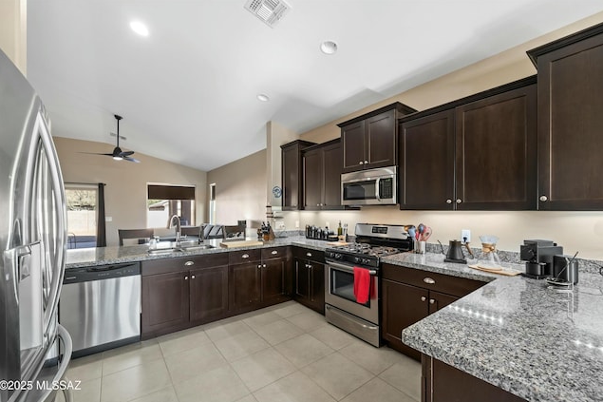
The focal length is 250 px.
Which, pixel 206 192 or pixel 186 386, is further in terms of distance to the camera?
pixel 206 192

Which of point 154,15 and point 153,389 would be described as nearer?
point 153,389

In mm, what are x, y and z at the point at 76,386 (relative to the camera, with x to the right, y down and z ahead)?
(-1778, 1463, 2016)

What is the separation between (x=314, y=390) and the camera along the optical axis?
6.54 feet

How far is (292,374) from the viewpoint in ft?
7.13

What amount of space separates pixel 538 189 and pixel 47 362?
9.25 feet

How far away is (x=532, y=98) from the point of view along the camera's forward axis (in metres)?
1.95

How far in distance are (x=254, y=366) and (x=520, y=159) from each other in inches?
111

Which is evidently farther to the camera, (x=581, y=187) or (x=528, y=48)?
(x=528, y=48)

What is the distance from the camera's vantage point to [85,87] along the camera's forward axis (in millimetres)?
4082

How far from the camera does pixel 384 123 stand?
2947 millimetres

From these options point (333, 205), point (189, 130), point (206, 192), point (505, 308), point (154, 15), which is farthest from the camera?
point (206, 192)

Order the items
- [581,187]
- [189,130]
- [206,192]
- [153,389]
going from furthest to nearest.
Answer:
[206,192], [189,130], [153,389], [581,187]

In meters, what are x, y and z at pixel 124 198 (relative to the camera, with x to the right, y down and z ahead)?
(-5.46, -0.09, 7.88)

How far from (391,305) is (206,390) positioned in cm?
176

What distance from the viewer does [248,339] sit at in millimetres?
2744

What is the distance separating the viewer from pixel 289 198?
4.43 m

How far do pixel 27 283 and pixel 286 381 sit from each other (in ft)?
6.47

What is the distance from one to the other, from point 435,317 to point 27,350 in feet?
4.77

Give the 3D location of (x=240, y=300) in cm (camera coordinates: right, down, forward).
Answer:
(-80, 132, 336)

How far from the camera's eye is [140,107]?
4.59 metres

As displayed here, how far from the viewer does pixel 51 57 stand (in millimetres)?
3340

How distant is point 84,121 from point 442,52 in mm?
7097
